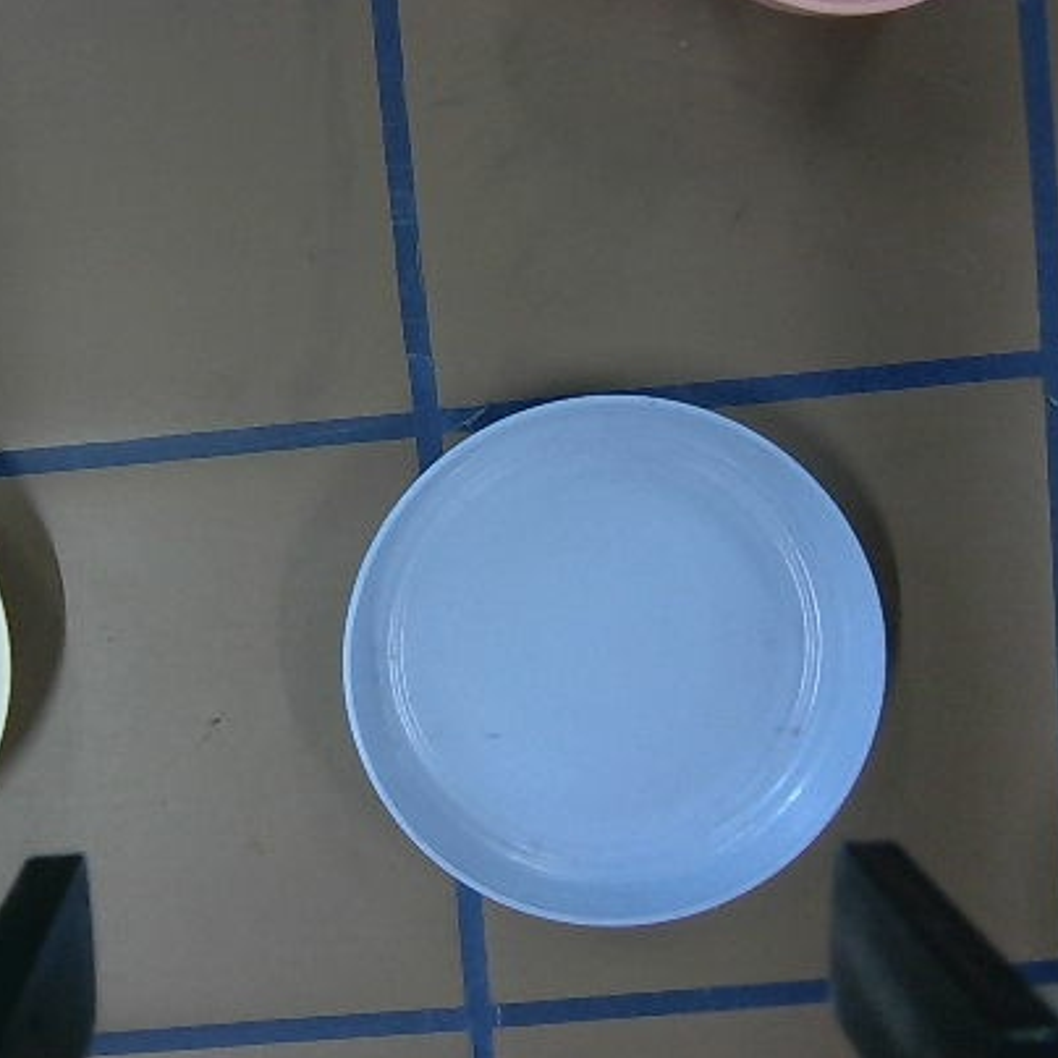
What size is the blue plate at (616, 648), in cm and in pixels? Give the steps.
Actual size ≈ 19.8 cm
Opposite edges: (346, 661), (883, 661)
Size in pixels = 883 − 346 = 537 px
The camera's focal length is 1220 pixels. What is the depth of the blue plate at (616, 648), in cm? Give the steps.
Distance = focal length × actual size / size in pixels = 1220 × 19.8 / 537 = 45.0 cm
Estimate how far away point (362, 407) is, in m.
0.470
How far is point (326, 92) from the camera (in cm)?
46.1
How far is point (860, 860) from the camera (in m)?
0.141
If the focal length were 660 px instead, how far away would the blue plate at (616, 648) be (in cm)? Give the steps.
Distance = focal length × actual size / size in pixels = 660 × 19.8 / 537 = 24.3 cm
